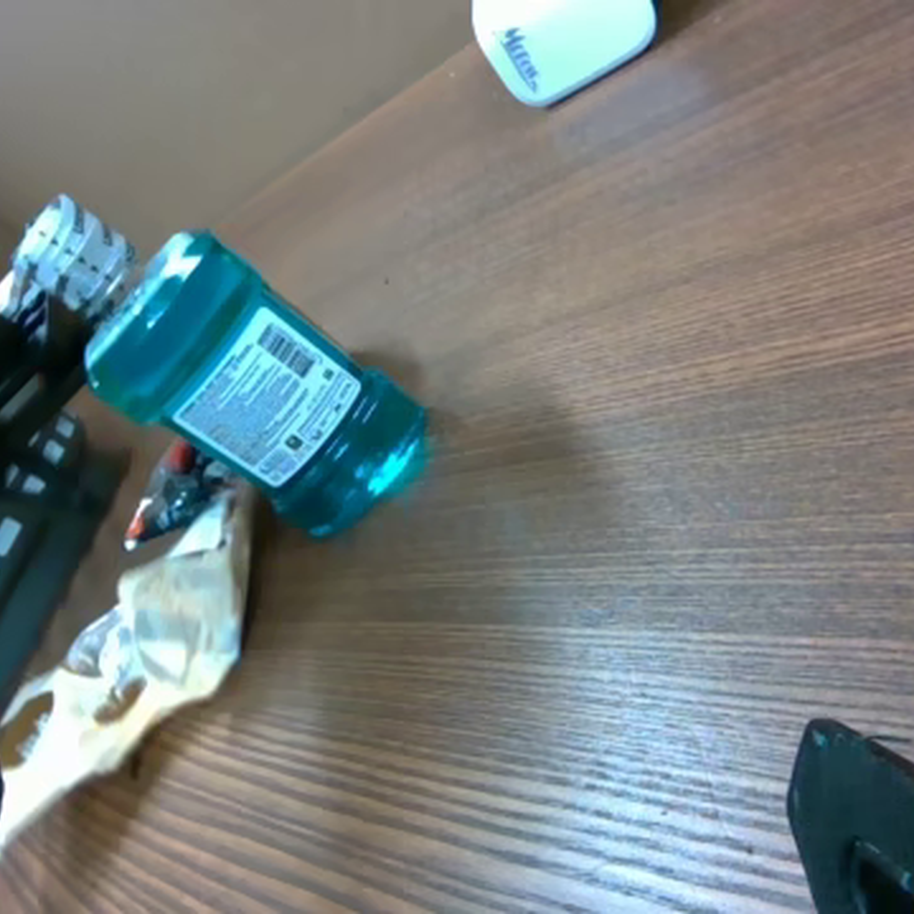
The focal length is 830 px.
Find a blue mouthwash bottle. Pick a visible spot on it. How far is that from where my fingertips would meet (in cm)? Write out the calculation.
Where the fingertips would meet: pixel (393, 757), depth ≈ 9.5 cm
Blue mouthwash bottle: pixel (214, 364), depth ≈ 31.7 cm
Forward = object depth - fingertip depth = 31.7 - 9.5 = 22.2 cm
Right of the fingertips ≈ -6.9 cm
Down from the fingertips ≈ -7.0 cm
Total distance = sqrt(forward^2 + right^2 + down^2) = sqrt(22.2^2 + (-6.9)^2 + (-7.0)^2) = 24.3 cm
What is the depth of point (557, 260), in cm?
36.9
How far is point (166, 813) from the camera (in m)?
0.35
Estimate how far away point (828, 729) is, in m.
0.09
